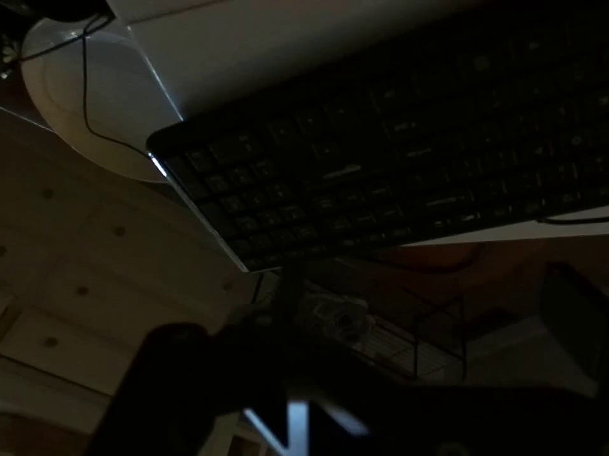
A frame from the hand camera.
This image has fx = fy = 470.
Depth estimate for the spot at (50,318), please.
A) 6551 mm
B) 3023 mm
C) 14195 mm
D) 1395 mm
D) 1395 mm

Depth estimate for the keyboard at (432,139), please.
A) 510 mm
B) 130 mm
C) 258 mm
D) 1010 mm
C) 258 mm

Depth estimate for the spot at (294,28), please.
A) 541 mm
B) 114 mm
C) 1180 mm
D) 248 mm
D) 248 mm

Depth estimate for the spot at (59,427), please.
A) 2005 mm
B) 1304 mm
B) 1304 mm

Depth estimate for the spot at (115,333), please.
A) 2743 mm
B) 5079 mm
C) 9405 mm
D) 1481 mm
D) 1481 mm

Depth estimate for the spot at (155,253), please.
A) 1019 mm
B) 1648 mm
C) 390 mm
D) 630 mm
B) 1648 mm

